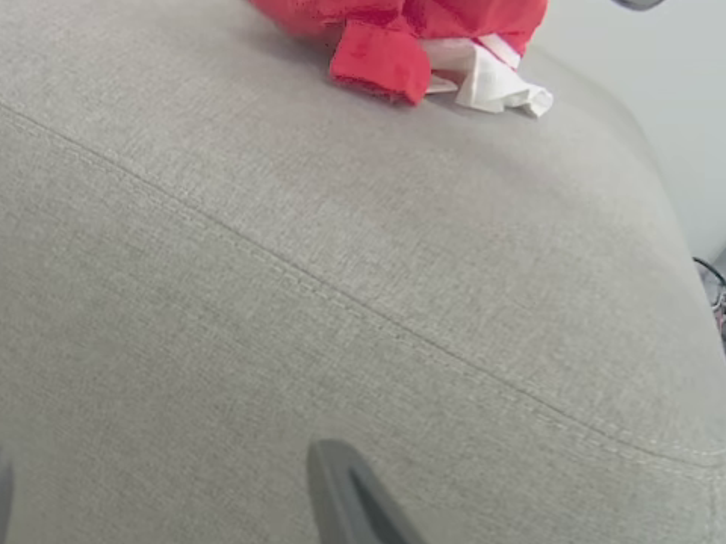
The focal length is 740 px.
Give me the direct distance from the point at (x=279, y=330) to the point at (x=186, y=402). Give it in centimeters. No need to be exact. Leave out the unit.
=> 5
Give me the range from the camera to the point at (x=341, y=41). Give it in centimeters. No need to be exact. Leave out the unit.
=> 41
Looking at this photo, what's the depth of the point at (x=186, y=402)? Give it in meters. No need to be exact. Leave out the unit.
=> 0.28
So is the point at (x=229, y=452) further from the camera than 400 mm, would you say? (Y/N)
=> N
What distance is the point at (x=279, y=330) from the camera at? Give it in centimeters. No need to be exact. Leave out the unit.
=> 28
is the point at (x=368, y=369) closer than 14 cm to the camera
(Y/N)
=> N
